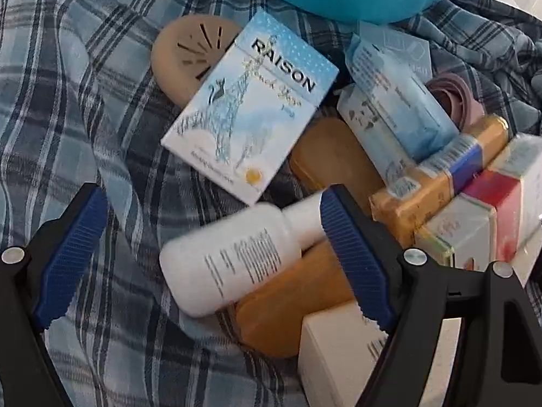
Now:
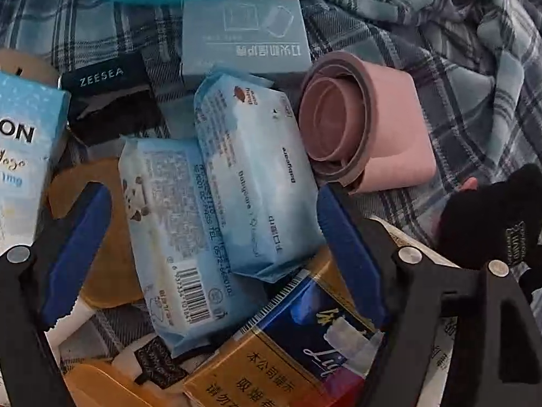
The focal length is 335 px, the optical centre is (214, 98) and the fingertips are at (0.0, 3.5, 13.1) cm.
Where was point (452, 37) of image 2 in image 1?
[514, 83]
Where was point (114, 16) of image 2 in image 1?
[298, 20]
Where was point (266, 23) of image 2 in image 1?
[410, 48]
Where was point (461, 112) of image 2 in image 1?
[517, 130]
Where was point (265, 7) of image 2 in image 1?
[408, 38]
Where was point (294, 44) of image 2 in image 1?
[423, 67]
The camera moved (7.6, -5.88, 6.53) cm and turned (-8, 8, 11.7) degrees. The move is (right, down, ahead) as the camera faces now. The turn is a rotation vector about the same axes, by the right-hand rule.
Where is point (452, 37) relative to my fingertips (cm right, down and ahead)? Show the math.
Match in image 1: (514, 83)
Lens distortion: too large to triangulate
Depth by eye ≈ 17.9 cm
Right of the camera ≈ 15.8 cm
Down from the camera ≈ -4.1 cm
From the fingertips = (right, down, depth) - fingertips = (15.8, -4.1, 17.9) - (0.0, 3.5, 13.1) = (15.8, -7.6, 4.8) cm
Between the fingers? no
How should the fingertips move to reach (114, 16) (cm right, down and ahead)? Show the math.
Match in image 1: (298, 20)
Lens distortion: too large to triangulate
Depth by eye ≈ 19.2 cm
Right of the camera ≈ -6.0 cm
Down from the camera ≈ -5.0 cm
From the fingertips = (right, down, depth) - fingertips = (-6.0, -5.0, 19.2) - (0.0, 3.5, 13.1) = (-6.0, -8.5, 6.1) cm
Between the fingers? no
